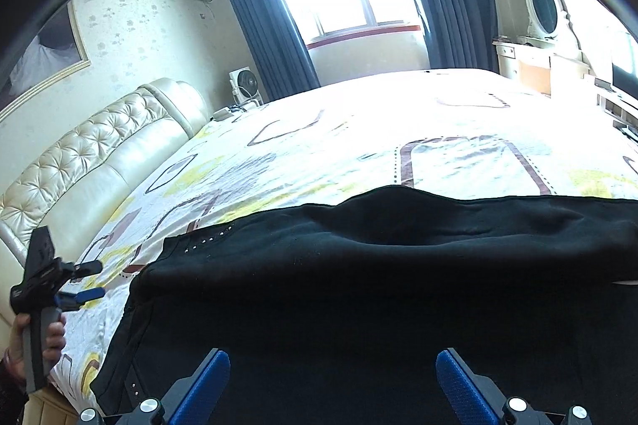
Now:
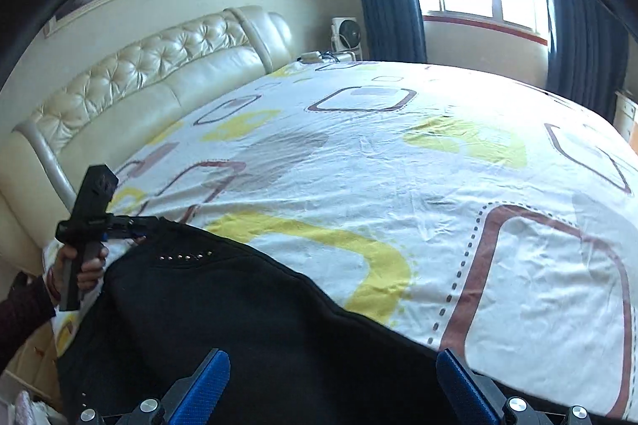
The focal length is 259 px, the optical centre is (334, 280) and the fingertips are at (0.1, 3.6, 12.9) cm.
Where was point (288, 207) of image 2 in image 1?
[273, 191]
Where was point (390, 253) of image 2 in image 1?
[350, 184]
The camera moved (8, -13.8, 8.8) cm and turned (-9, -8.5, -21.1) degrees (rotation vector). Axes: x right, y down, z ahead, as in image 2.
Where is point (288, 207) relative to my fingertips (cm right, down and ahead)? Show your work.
Same point in image 1: (273, 191)
Lens distortion: too large to triangulate
Depth ≈ 29.2 cm
Right of the camera ≈ -5.4 cm
Down from the camera ≈ -8.6 cm
Offset = (right, down, depth) - fingertips = (-5.4, -8.6, 29.2) - (0.1, 3.6, 12.9) = (-5.5, -12.2, 16.3) cm
Would closing now pinch that exact spot? no
